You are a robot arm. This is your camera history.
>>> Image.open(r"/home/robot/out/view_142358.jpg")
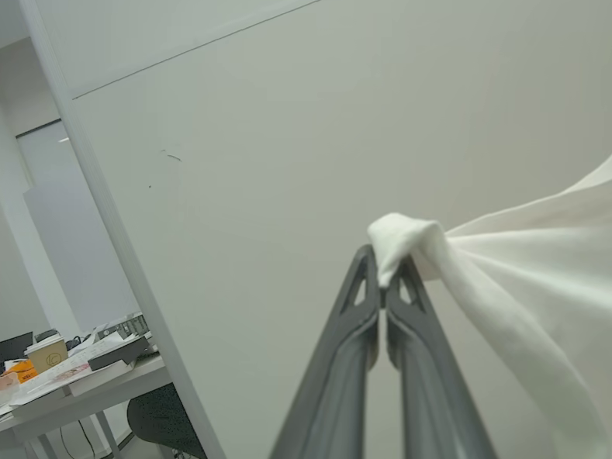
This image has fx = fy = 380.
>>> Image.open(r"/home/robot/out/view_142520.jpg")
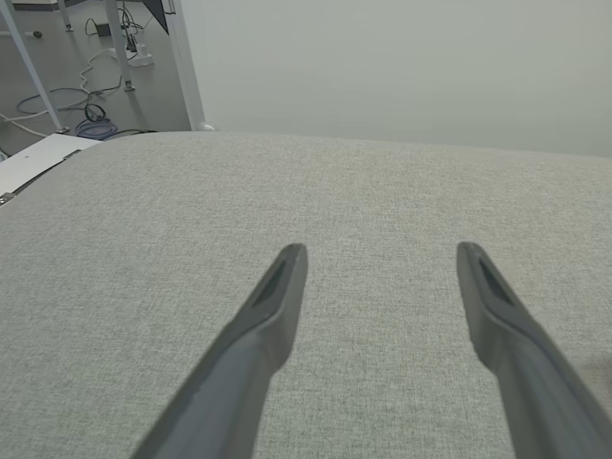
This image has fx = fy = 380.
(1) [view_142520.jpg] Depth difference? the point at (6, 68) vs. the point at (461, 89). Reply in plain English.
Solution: It's 118.2 centimetres farther away.
